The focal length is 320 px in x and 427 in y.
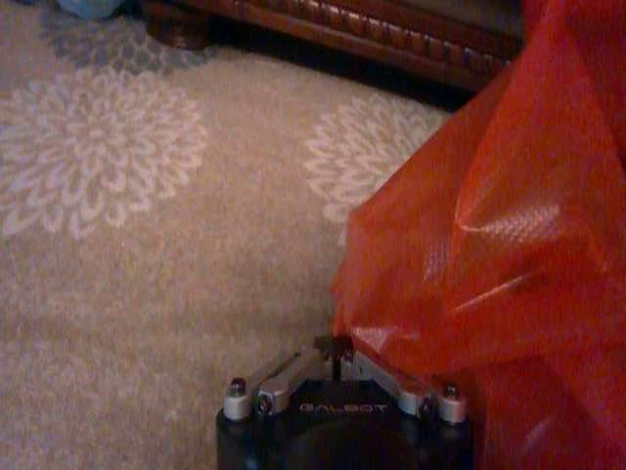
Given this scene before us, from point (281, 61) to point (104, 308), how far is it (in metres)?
0.55

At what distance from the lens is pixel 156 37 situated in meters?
0.69

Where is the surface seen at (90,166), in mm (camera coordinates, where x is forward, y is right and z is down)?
(455, -327, -77)

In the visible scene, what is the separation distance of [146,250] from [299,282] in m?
0.20

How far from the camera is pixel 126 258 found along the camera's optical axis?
387 millimetres

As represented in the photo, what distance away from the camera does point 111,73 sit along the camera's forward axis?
591mm

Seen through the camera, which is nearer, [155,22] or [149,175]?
[149,175]

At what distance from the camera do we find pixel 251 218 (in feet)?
1.51

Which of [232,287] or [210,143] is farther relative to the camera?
[210,143]

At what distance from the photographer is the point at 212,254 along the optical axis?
415mm

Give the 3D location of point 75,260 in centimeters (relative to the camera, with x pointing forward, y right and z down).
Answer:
(37.1, -28.4, 2.0)

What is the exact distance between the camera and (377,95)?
2.395 ft

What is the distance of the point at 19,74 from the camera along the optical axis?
54.0 centimetres

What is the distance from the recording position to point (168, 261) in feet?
1.30

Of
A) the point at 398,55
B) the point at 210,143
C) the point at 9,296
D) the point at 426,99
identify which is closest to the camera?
the point at 9,296

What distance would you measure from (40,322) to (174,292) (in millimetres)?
128

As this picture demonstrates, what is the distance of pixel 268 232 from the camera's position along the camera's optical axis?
1.482 feet

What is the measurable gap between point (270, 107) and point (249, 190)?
19.3cm

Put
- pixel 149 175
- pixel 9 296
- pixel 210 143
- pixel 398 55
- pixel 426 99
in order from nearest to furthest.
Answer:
pixel 9 296 < pixel 149 175 < pixel 210 143 < pixel 398 55 < pixel 426 99

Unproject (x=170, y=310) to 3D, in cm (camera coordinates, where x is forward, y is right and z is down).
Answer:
(36.2, -16.8, 6.2)

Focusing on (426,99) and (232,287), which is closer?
(232,287)

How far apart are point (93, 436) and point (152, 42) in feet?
2.03
